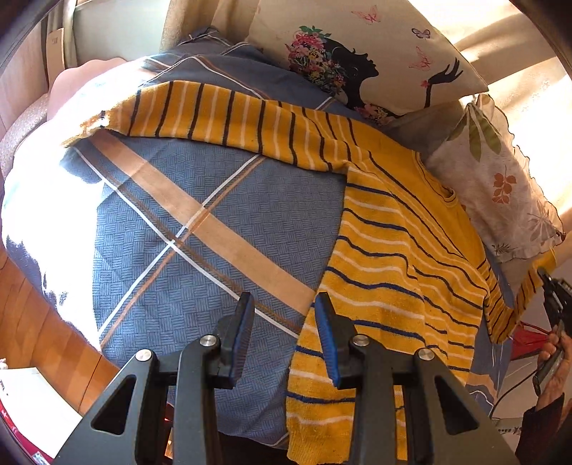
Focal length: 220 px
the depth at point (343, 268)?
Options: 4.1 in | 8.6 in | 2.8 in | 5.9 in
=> 8.6 in
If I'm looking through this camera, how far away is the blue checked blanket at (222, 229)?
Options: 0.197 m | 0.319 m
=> 0.197 m
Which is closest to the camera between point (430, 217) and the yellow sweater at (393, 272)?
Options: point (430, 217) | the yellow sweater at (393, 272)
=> the yellow sweater at (393, 272)
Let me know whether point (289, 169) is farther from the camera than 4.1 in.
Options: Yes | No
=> Yes
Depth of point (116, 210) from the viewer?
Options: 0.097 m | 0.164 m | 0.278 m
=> 0.164 m
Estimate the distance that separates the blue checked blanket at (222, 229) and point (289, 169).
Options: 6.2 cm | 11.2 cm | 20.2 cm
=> 11.2 cm
